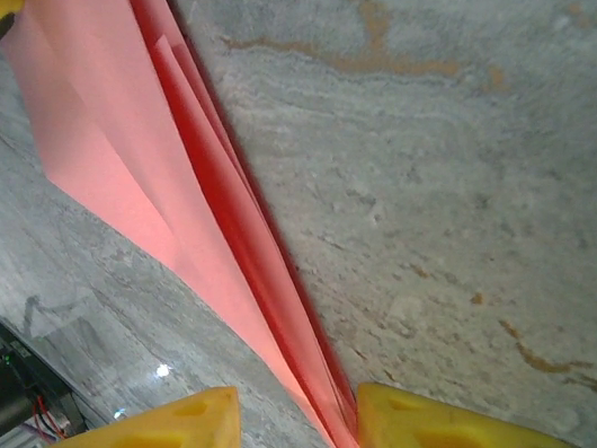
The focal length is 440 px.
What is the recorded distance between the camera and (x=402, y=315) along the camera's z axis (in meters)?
0.076

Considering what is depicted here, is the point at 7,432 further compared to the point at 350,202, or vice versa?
the point at 7,432

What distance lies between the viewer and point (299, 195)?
3.19 inches

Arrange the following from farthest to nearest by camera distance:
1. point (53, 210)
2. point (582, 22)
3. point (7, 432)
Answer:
point (7, 432) → point (53, 210) → point (582, 22)

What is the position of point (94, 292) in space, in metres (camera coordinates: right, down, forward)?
(-0.089, 0.030, 0.190)

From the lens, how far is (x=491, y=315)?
0.064m

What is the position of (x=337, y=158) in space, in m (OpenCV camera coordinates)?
(0.006, -0.010, 0.072)

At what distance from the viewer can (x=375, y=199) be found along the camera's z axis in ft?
0.229

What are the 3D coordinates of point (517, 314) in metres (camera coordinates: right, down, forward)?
(0.031, 0.013, 0.061)

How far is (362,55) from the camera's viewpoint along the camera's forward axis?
0.061 metres

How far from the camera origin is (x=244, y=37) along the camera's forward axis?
0.244 ft

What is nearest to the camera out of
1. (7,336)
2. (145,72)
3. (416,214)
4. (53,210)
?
(416,214)

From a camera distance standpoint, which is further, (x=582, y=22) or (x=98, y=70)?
(x=98, y=70)

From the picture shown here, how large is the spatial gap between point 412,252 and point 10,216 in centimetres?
24.1

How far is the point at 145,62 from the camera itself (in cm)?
9.2

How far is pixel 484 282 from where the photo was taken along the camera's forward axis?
0.206ft

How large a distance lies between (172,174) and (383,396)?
6.7 centimetres

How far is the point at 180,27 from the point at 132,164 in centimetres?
4.4

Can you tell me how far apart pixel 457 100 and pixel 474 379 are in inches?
1.75

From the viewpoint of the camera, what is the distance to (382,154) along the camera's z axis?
0.066m

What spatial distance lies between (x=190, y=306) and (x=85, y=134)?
0.059m

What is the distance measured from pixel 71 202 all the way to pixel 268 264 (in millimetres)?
107

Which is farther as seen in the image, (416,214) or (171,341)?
(171,341)
